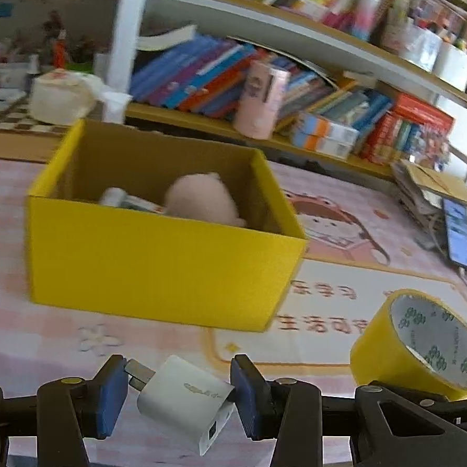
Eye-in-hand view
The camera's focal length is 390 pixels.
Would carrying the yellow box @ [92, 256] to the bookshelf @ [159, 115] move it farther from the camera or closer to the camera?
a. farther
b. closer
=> a
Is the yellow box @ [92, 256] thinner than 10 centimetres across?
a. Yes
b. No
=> b
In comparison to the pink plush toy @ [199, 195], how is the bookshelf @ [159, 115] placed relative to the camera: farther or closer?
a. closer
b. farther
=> b
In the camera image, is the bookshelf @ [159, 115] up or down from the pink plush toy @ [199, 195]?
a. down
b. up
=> b
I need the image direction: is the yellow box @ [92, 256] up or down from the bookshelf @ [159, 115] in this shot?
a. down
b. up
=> a
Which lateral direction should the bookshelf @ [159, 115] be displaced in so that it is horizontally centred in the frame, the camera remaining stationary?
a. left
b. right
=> b
